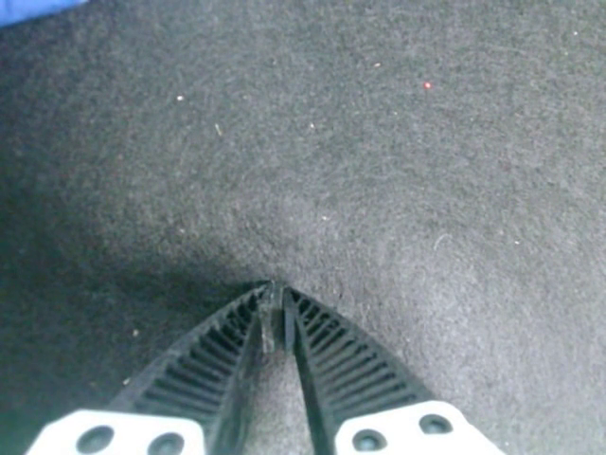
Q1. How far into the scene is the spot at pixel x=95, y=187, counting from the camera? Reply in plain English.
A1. About 0.127 meters from the camera.

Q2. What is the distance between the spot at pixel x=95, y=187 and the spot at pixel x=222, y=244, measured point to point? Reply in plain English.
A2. I get 0.041 meters.

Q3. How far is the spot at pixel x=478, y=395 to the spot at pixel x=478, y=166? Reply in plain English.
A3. Best guess: 0.080 meters.

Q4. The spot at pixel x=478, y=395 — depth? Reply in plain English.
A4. The spot at pixel x=478, y=395 sits about 0.151 meters away.

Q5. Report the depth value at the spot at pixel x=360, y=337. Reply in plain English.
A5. It's roughly 0.101 meters from the lens.

